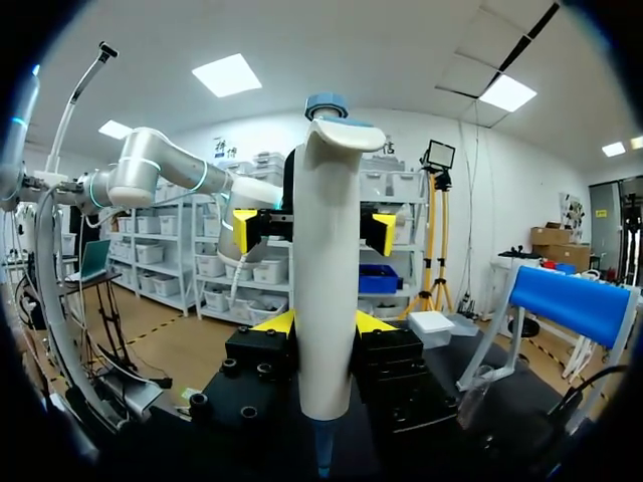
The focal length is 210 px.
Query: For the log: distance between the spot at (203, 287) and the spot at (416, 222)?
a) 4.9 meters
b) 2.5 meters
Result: b) 2.5 meters
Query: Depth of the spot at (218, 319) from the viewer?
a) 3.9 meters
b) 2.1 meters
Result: b) 2.1 meters
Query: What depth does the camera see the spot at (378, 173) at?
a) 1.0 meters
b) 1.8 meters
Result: b) 1.8 meters
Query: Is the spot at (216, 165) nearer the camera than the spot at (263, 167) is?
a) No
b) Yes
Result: a) No
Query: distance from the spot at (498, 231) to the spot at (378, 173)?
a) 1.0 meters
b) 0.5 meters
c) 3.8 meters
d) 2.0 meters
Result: d) 2.0 meters
